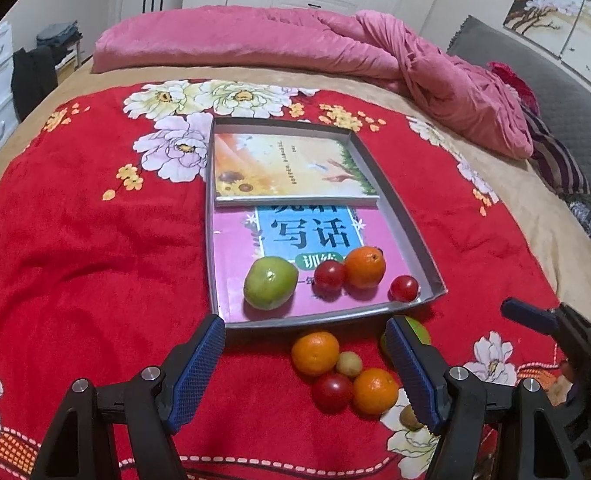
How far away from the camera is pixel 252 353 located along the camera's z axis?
7.97 inches

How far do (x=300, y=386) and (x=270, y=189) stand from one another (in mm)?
210

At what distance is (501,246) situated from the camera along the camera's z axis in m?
0.359

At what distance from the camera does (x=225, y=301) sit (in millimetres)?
223

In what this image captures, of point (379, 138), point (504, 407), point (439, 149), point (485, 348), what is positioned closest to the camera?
point (504, 407)

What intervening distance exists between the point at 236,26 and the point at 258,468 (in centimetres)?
89.9

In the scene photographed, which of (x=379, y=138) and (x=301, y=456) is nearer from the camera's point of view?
(x=301, y=456)

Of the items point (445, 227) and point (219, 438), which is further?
point (445, 227)

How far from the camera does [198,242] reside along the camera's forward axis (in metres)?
0.254

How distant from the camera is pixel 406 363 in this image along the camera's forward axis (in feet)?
0.283

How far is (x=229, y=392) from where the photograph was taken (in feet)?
0.584

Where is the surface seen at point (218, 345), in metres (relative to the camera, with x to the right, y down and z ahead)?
(-0.034, 0.045, 0.106)

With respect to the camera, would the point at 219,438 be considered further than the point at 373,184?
No

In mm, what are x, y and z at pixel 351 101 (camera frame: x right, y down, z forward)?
(116, -298, 514)

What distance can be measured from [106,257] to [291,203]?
213 mm

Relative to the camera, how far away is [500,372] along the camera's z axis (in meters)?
0.222

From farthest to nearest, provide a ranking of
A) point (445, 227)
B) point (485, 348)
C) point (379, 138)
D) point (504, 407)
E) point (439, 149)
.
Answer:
point (439, 149)
point (379, 138)
point (445, 227)
point (485, 348)
point (504, 407)

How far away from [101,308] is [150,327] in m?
0.054

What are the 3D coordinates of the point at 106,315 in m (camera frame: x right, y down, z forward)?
(-0.164, 0.063, 0.184)

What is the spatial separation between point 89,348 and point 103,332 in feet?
0.065

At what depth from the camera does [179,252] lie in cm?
24.4

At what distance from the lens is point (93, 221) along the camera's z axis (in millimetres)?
229

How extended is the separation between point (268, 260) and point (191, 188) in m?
0.148
